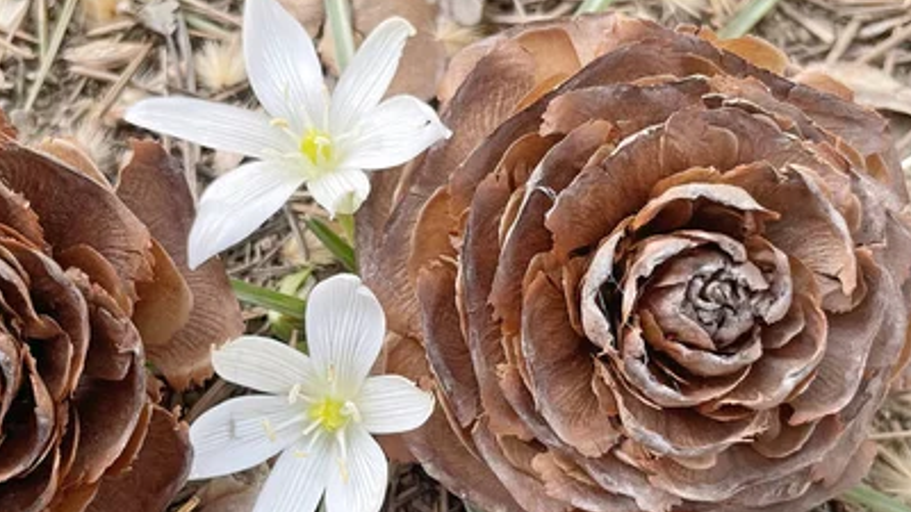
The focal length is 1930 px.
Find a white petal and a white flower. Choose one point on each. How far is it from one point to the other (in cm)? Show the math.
White petal: at (210, 126), depth: about 23.7 cm
White flower: at (297, 126), depth: about 24.1 cm
Gap across the image: about 1.1 cm
Depth gap = 24.1 - 23.7 = 0.4 cm
Distance = sqrt(gap across the image^2 + depth gap^2) = sqrt(1.1^2 + 0.4^2) = 1.2 cm
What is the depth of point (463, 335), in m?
0.229
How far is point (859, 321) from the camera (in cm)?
22.2
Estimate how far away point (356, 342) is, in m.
0.233
